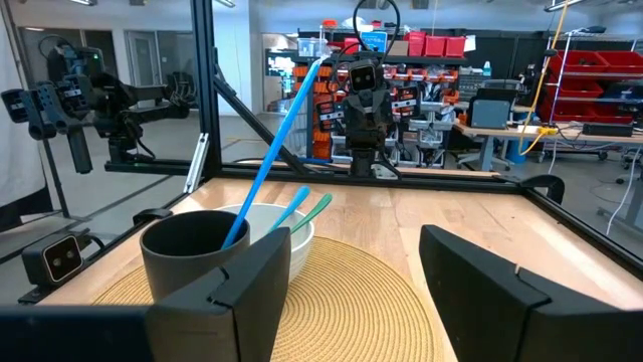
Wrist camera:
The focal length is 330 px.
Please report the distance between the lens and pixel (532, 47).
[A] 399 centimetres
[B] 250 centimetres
[A] 399 centimetres
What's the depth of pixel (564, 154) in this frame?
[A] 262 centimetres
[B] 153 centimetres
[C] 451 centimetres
[C] 451 centimetres
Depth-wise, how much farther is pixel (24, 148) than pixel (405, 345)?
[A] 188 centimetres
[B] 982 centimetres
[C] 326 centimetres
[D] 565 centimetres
[A] 188 centimetres
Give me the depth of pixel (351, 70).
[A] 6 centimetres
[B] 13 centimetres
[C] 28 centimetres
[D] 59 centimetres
[D] 59 centimetres
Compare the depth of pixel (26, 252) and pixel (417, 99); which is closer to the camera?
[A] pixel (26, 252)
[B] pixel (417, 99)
[A] pixel (26, 252)
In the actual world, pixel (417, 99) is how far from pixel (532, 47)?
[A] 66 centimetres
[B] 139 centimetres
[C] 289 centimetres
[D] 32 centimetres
[C] 289 centimetres
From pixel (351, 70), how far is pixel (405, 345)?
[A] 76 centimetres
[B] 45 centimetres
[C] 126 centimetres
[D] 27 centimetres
[B] 45 centimetres
